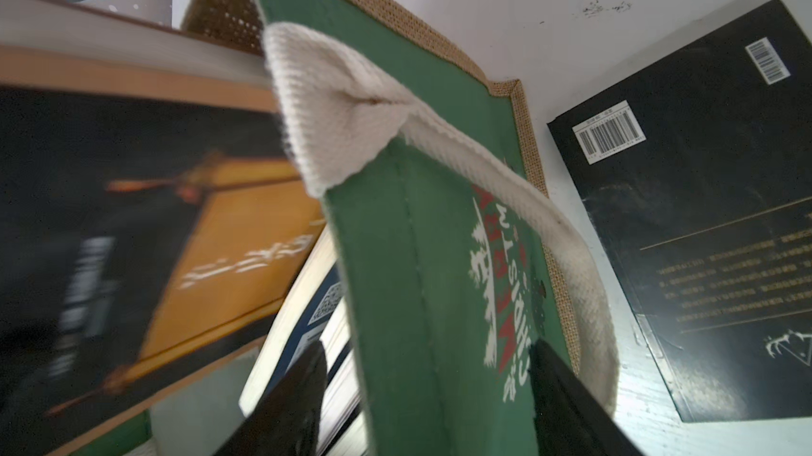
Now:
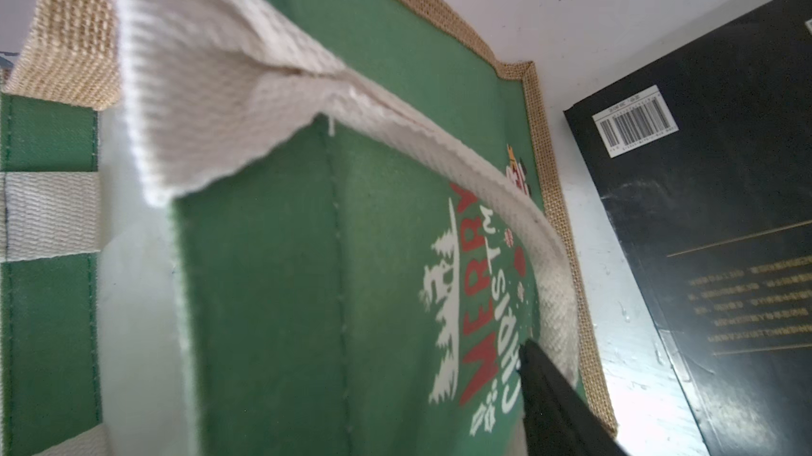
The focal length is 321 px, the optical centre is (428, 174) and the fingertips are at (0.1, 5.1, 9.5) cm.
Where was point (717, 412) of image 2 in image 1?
[686, 382]
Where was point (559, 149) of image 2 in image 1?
[544, 157]
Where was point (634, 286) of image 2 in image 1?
[613, 277]
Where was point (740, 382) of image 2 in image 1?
[703, 355]
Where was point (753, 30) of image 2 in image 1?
[704, 53]
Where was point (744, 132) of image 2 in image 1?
[699, 140]
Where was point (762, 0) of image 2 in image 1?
[712, 26]
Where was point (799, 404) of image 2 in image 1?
[750, 370]
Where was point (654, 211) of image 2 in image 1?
[628, 210]
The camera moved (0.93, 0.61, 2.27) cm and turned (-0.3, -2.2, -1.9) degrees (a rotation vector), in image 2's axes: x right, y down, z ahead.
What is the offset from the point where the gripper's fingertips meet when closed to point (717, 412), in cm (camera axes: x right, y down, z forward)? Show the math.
Same point in image 1: (686, 382)
Lens distortion: small
Without the rotation = (686, 382) rotated by (0.3, 2.2, 1.9) degrees = (699, 395)
Disparity in x = 699 - 717 = -18 px
Pixels from centre = 699 - 428 = 271 px
Depth = (focal length * move right - pixels from centre * move ahead) / disparity = (321 * 0.93 - 271 * 2.27) / (-18) = (298.53 - 615.17) / (-18) = -316.64 / (-18) = 17.6 cm
Right of the camera ≈ 15.9 cm
Down from the camera ≈ 12.2 cm
From the fingertips = (right, down, depth) - fingertips = (15.9, 12.2, 17.6) - (0.1, 5.1, 9.5) = (15.8, 7.1, 8.1) cm
Between the fingers? no
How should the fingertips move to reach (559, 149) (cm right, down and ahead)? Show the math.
Same point in image 1: (544, 157)
Lens distortion: small
Without the rotation = (544, 157) rotated by (0.3, 2.2, 1.9) degrees = (559, 159)
Disparity in y = 159 - 149 = 10 px
Pixels from centre = 159 - 174 = -15 px
Depth = (focal length * move down - pixels from centre * move ahead) / disparity = (321 * 0.61 - (-15) * 2.27) / 10 = (195.81 - (-34.05)) / 10 = 229.86 / 10 = 23.0 cm
Right of the camera = (x - centre x) * depth / focal length = (559 - 428) * 23.0 / 321 = 9.4 cm
Down from the camera = (y - centre y) * depth / focal length = (149 - 174) * 23.0 / 321 = -1.8 cm
From the fingertips = (right, down, depth) - fingertips = (9.4, -1.8, 23.0) - (0.1, 5.1, 9.5) = (9.3, -6.9, 13.5) cm
Between the fingers? no
